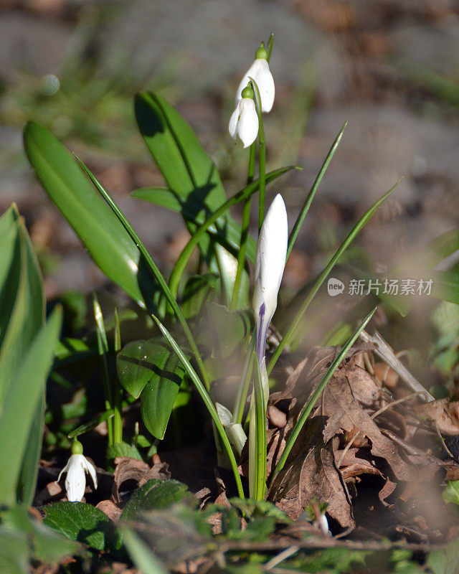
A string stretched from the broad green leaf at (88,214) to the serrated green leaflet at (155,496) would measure 0.121 meters.
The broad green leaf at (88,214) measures 0.016 meters across.
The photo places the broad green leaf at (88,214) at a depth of 0.316 meters.
